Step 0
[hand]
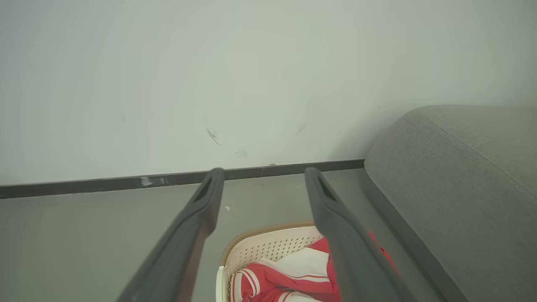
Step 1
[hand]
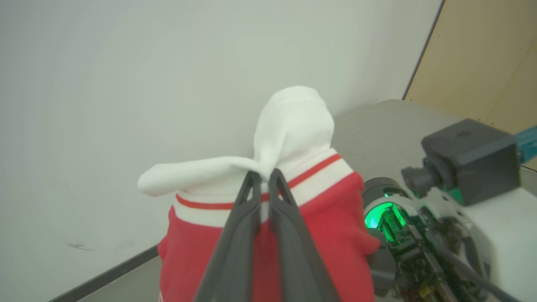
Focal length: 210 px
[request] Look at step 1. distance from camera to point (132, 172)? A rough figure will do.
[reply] 0.46 m.
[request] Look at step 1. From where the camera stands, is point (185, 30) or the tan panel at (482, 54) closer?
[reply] Point (185, 30).
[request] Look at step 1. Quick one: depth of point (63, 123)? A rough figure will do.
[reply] 0.34 m.
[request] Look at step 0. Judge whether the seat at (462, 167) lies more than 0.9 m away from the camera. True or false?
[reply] False.
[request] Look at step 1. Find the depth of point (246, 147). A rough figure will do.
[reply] 0.68 m.
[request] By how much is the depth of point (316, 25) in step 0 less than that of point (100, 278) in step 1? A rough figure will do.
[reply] 0.07 m.
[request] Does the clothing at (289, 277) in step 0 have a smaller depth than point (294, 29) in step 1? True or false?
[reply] True.
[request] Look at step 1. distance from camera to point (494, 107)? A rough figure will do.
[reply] 1.12 m.
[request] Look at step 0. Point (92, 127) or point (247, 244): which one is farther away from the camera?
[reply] Point (92, 127).
